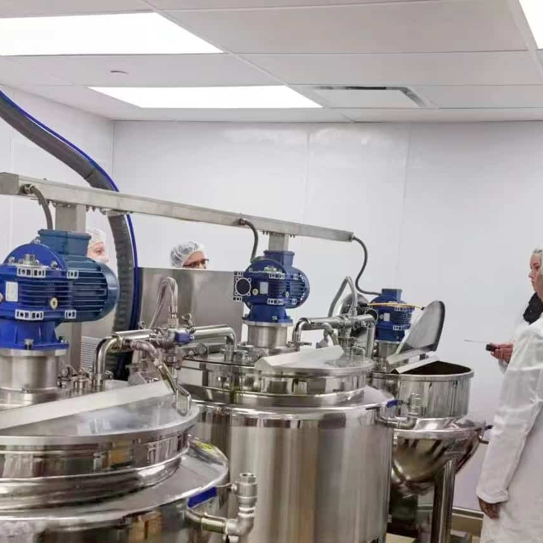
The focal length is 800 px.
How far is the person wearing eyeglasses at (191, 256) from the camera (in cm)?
422.7
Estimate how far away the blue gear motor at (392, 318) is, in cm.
326.8
